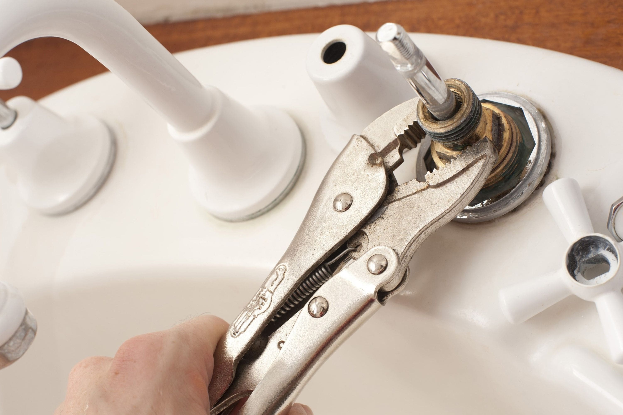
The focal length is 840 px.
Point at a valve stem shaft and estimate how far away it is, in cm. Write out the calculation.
Position in the image: (416, 70)
Edges: (382, 25), (451, 116)
Apparent span = √((451 − 382)² + (116 − 25)²) = 114 px
Physical span ≈ 3.7 cm
Depth = focal length × physical span ÷ apparent span = 840 × 3.7 ÷ 114 = 27.3 cm
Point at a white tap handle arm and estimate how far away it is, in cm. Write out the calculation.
Position in the image: (532, 296)
Edges: (502, 310), (564, 282)
Apparent span = √((564 − 502)² + (310 − 282)²) = 68 px
Physical span ≈ 2.5 cm
Depth = focal length × physical span ÷ apparent span = 840 × 2.5 ÷ 68 = 30.9 cm
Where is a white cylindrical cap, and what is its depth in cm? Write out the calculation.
Position in the image: (352, 81)
Edges: (340, 25), (362, 129)
Apparent span = √((362 − 340)² + (129 − 25)²) = 106 px
Physical span ≈ 4.4 cm
Depth = focal length × physical span ÷ apparent span = 840 × 4.4 ÷ 106 = 34.9 cm
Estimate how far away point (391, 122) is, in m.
0.330
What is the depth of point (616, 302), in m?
0.293
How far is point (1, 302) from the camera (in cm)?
34.6
